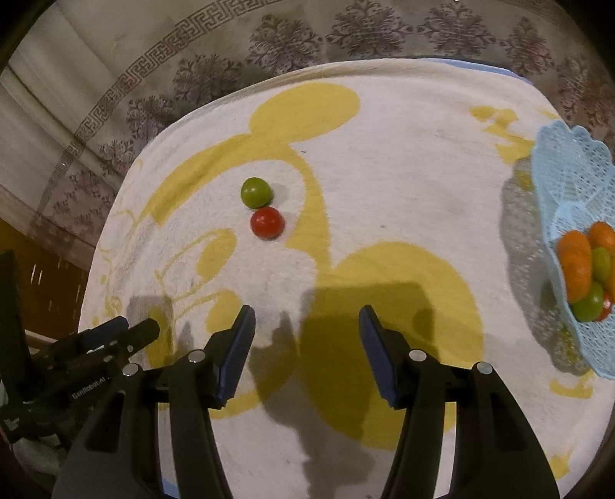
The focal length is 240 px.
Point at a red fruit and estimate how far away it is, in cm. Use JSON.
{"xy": [265, 222], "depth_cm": 19.4}
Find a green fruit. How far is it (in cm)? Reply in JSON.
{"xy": [257, 193], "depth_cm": 20.8}
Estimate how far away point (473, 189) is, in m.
0.155
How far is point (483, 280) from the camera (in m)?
0.134
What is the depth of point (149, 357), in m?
0.208
